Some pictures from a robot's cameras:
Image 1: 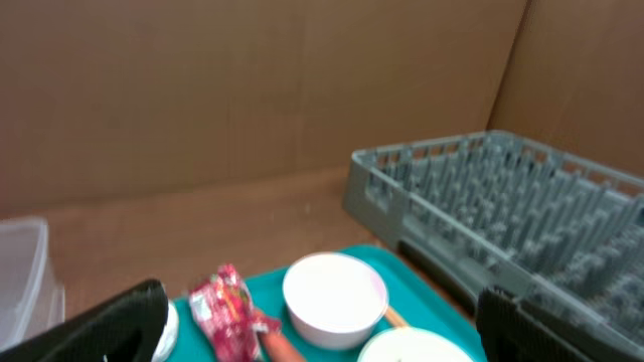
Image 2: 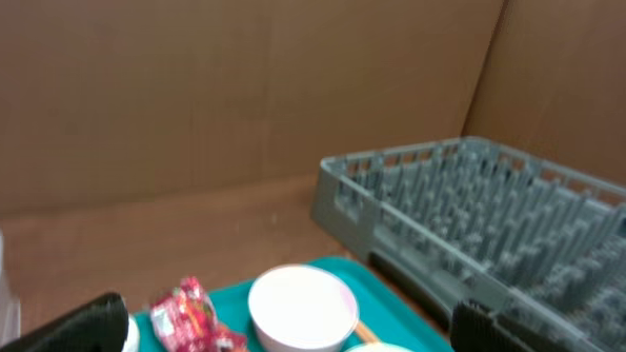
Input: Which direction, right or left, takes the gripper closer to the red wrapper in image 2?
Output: left
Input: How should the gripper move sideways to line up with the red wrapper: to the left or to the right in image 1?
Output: left
